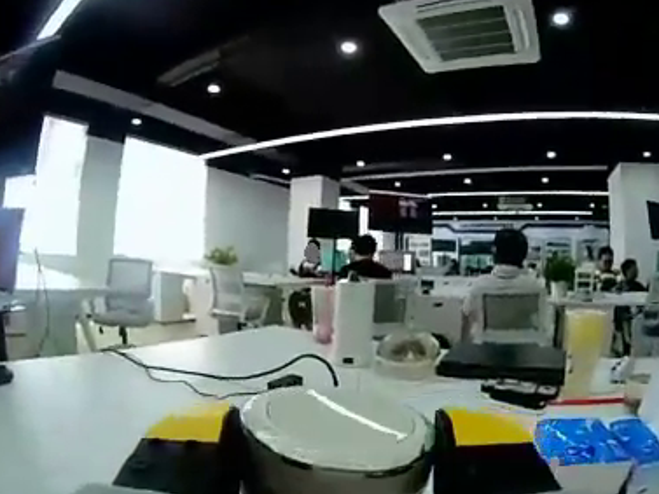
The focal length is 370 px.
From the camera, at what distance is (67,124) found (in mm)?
3646

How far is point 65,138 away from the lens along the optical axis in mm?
3633

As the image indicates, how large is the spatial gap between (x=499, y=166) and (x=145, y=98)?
4.923m

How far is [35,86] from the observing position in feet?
1.986

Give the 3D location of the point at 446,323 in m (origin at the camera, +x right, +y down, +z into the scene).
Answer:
(0.880, 0.579, 2.641)

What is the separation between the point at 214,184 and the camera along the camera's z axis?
5609mm

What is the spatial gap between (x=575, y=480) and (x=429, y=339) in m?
0.616

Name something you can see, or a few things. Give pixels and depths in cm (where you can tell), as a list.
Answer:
- table (88, 421): 42.8 cm
- silver cup lid (336, 433): 9.1 cm
- black cable (222, 377)
- blue pack (598, 444): 30.6 cm

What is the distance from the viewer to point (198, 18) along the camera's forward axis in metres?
2.570

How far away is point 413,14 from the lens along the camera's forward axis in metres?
2.042

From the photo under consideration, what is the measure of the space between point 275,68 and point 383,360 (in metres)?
3.459

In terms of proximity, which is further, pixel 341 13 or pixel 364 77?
pixel 364 77

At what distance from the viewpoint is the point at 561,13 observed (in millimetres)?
1990

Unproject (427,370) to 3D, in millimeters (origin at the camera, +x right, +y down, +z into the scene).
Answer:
(224, 285, 794)

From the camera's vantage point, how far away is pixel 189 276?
4511mm

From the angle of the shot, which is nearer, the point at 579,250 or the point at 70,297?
the point at 70,297

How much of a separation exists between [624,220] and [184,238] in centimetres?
650.9
